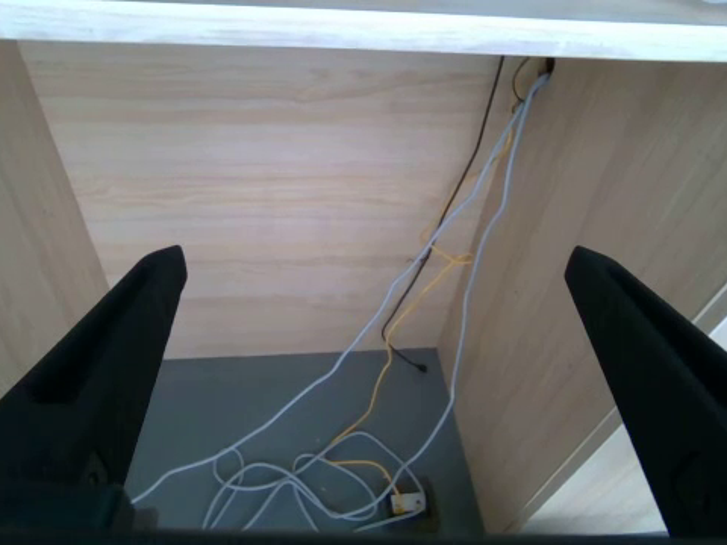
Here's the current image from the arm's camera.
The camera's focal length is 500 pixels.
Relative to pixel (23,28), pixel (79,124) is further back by 549 millimetres.
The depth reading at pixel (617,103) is 622 millimetres.
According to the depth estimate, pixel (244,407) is 1128 millimetres from the camera.
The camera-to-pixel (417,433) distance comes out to 1126 millimetres.
